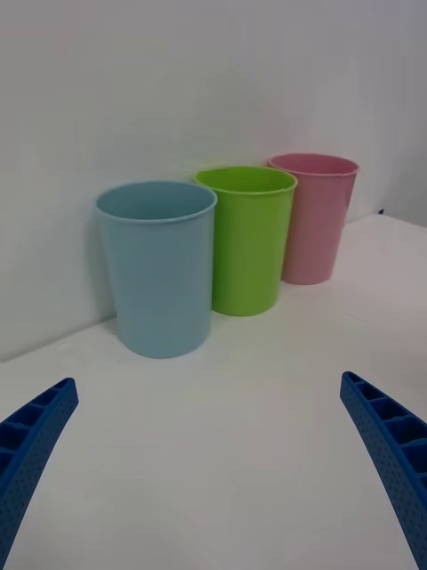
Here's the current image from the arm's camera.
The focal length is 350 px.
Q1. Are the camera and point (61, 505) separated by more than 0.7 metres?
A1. No

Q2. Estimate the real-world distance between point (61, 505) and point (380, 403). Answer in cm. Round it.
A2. 36 centimetres

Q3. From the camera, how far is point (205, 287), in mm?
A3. 516 millimetres

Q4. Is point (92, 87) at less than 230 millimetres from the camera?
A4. No

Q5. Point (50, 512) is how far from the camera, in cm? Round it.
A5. 34 centimetres

